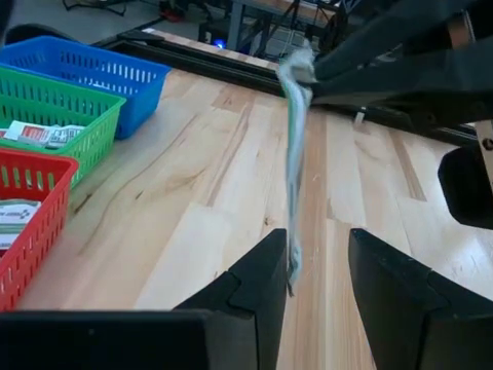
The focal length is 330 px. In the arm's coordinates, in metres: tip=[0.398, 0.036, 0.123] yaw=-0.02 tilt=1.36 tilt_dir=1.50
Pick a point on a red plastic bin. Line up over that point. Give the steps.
Red plastic bin: at (3, 174)
Going straight down, the gripper lands: below the picture
Error right in the picture ≈ -0.193 m
Error up in the picture ≈ 0.111 m
Picture right, in the arm's axes = (cos(yaw), sin(yaw)) = (cos(-0.02), sin(-0.02)) = (1.000, -0.020)
Picture up, in the arm's axes = (-sin(yaw), cos(yaw)) = (0.020, 1.000)
Move = error right · picture right + error up · picture up = -0.193 · (1.000, -0.020) + 0.111 · (0.020, 1.000) = (-0.191, 0.115) m
Goal = tip + move = (0.398, 0.036) + (-0.191, 0.115) = (0.207, 0.151) m
Length of the move = √((-0.191)² + 0.115²) = 0.223 m
Lined up before the move (within 0.02 m)? 0.223 ≥ 0.02, so no
